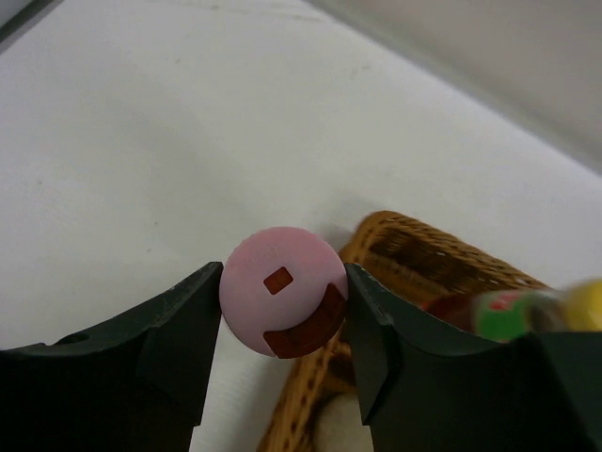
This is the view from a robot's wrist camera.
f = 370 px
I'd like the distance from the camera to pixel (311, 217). 35.5 cm
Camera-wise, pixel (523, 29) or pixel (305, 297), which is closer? Pixel (305, 297)
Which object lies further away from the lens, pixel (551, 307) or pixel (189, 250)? Pixel (189, 250)
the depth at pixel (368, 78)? 43.9 cm
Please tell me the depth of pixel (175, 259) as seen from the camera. 30.8 cm
